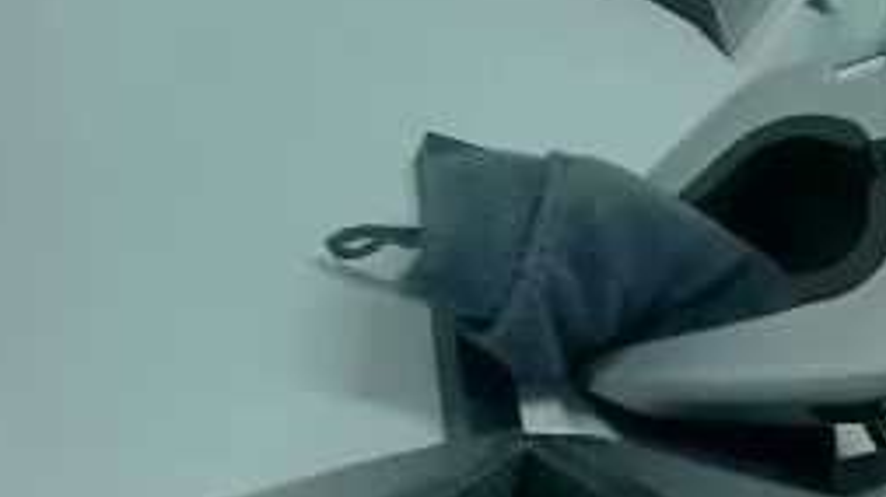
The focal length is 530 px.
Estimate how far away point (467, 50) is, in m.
0.31
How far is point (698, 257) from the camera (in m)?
0.13
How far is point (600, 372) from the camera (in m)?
0.13
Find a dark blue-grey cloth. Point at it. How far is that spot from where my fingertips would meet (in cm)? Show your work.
Where the fingertips would meet: at (553, 431), depth ≈ 11.0 cm
Dark blue-grey cloth: at (555, 260), depth ≈ 11.4 cm
Forward = object depth - fingertip depth = 11.4 - 11.0 = 0.4 cm
Right of the fingertips ≈ 0.0 cm
Down from the fingertips ≈ -3.8 cm
Straight-line distance = sqrt(forward^2 + right^2 + down^2) = sqrt(0.4^2 + 0.0^2 + (-3.8)^2) = 3.8 cm
